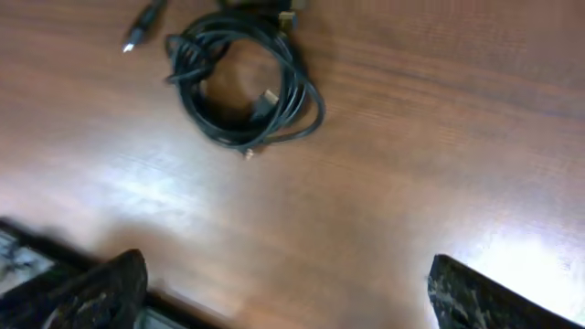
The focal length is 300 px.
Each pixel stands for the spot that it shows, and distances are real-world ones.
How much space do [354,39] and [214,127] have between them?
5.72 inches

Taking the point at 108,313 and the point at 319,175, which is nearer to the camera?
the point at 108,313

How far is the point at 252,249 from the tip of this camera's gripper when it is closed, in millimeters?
245

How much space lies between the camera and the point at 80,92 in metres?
0.365

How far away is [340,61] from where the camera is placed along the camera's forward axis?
24.8 cm

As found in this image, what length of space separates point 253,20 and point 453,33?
153mm

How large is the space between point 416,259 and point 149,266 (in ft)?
1.101

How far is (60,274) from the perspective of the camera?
0.421 m

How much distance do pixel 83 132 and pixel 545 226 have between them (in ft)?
1.625

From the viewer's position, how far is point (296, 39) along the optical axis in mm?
256

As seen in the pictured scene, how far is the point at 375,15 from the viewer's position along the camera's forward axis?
23.1 centimetres

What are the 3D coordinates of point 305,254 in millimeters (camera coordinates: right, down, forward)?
(16, 94, 305)

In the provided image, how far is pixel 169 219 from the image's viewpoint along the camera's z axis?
36.3cm

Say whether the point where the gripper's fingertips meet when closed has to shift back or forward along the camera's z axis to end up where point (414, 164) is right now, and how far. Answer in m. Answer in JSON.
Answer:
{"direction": "forward", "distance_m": 0.151}

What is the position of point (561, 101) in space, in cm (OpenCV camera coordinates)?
(18.7, -4.2, 20.2)

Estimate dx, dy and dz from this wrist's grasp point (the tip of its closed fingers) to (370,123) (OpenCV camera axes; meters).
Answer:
(0.068, -0.068, 0.156)

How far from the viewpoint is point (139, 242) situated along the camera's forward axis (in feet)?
1.291

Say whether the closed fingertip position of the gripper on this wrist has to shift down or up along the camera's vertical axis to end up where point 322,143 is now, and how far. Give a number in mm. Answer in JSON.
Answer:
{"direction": "up", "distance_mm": 52}

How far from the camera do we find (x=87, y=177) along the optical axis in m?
0.399

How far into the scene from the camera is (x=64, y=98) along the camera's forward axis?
0.378m

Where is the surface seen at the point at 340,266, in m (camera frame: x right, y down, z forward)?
(0.050, 0.103, 0.294)

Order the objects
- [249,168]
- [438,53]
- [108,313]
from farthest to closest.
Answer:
[249,168] → [438,53] → [108,313]

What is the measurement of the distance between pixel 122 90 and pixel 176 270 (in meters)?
0.232

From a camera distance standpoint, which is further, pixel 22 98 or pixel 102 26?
pixel 22 98

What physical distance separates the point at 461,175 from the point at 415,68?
9.2 centimetres

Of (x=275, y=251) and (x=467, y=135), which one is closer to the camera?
(x=467, y=135)

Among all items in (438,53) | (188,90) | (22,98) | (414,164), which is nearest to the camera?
(438,53)
